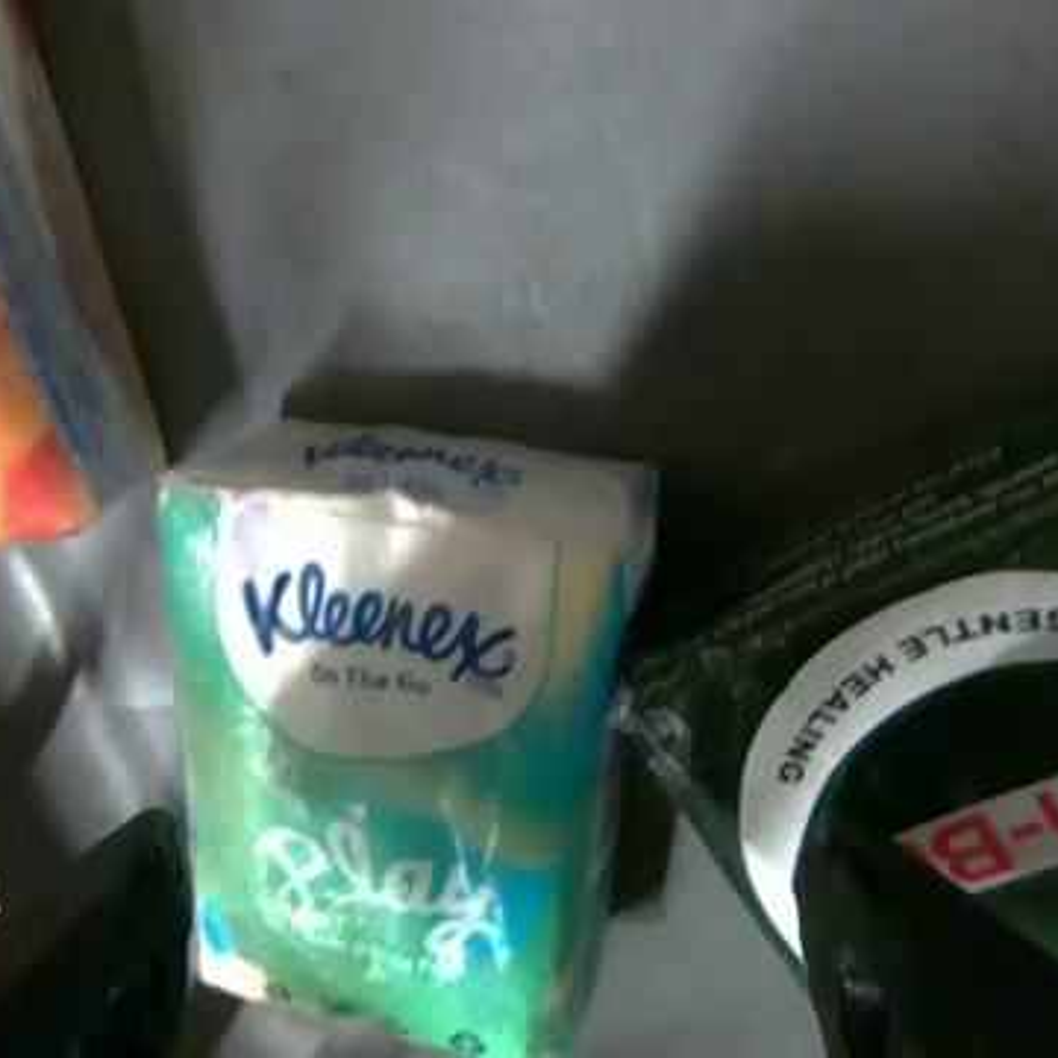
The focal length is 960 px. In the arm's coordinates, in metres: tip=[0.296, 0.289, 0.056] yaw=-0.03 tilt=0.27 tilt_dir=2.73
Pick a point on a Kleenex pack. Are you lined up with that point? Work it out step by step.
Kleenex pack: pixel (407, 692)
Going straight down, the gripper lands at: (487, 838)
Gap right in the picture ~ -0.009 m
Gap up in the picture ~ 0.016 m
Picture right, in the arm's axes = (cos(yaw), sin(yaw)) = (cos(-0.03), sin(-0.03)) = (1.000, -0.030)
Picture up, in the arm's axes = (-sin(yaw), cos(yaw)) = (0.030, 1.000)
Move = gap right * picture right + gap up * picture up = -0.009 * (1.000, -0.030) + 0.016 * (0.030, 1.000) = (-0.009, 0.016) m
New position = tip + move = (0.296, 0.289) + (-0.009, 0.016) = (0.287, 0.305) m
Distance to move = sqrt((-0.009)**2 + 0.016**2) = 0.018 m
Lined up (within 0.02 m)? 0.018 < 0.02, so yes
